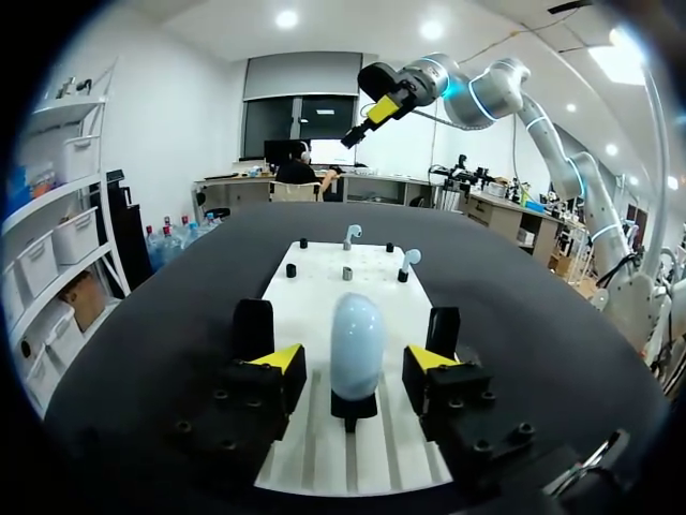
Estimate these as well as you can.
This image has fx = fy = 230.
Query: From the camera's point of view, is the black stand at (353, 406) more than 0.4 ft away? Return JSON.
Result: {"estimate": false}
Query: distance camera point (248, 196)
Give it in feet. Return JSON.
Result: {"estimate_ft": 8.4}
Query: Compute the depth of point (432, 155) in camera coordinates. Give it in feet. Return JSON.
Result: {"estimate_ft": 8.3}
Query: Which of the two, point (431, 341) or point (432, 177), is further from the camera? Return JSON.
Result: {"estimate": "point (432, 177)"}
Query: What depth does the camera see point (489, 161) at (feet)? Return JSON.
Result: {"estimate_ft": 8.0}
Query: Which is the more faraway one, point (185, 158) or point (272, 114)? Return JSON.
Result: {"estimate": "point (272, 114)"}
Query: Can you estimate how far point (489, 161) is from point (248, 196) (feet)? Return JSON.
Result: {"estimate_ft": 10.6}
